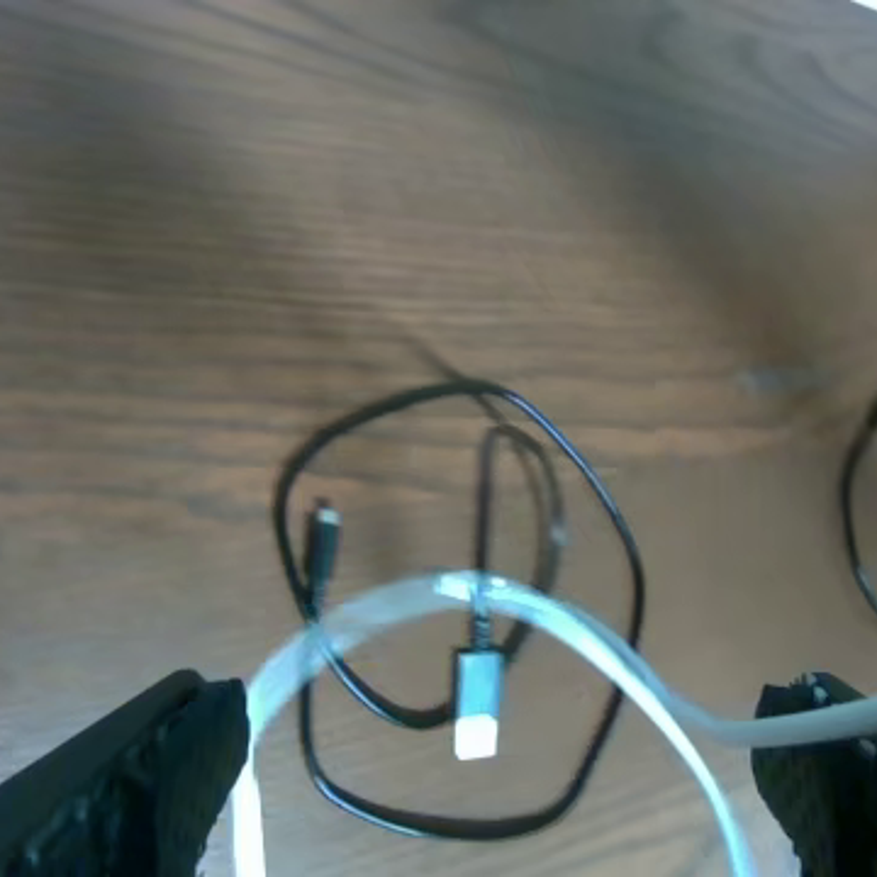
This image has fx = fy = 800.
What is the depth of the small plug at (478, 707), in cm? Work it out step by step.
Physical size ≈ 4.5 cm
Endpoints: (478, 649), (478, 758)
Apparent size = 758 − 649 = 109 px
Depth = focal length × physical size / apparent size = 800 × 4.5 / 109 = 33.0 cm
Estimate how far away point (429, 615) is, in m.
0.329
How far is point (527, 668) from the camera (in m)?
0.349
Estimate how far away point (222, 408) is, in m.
0.301
